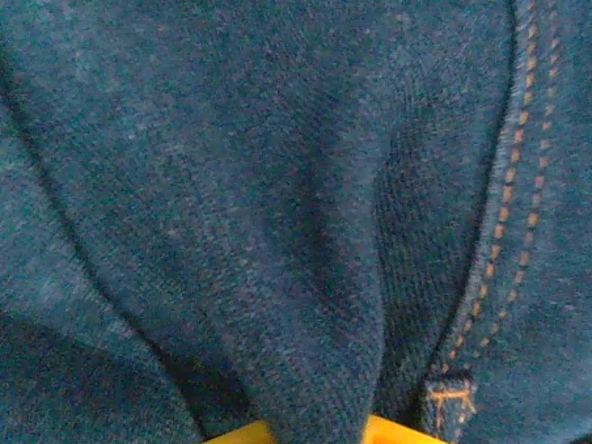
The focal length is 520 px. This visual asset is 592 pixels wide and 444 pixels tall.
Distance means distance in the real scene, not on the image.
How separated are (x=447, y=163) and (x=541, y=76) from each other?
25 millimetres

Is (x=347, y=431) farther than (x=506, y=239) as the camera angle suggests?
No

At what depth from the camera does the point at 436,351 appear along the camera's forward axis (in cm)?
8.6

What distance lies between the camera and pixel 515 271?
0.088 m

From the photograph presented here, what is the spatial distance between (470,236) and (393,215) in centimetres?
1.4

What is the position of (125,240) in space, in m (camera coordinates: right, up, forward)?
(-0.026, -0.003, 0.079)

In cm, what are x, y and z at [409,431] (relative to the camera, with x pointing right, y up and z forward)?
(1.8, -3.4, 8.0)

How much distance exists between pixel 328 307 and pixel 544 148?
0.049 m

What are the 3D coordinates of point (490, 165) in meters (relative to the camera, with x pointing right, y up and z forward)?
(0.033, 0.010, 0.087)

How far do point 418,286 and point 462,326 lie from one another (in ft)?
0.034

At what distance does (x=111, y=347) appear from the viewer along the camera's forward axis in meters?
0.083

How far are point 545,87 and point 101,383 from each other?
93 mm

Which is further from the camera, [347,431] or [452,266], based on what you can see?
[452,266]

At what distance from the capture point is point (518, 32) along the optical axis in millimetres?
90

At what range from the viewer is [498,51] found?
0.090 meters

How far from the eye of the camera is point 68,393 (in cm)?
8.7

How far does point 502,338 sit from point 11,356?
85 mm

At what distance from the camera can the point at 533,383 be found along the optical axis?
0.312 ft

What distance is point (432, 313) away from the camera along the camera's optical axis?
0.283ft

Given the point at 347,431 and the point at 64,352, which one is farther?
the point at 64,352

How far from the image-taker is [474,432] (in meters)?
0.092
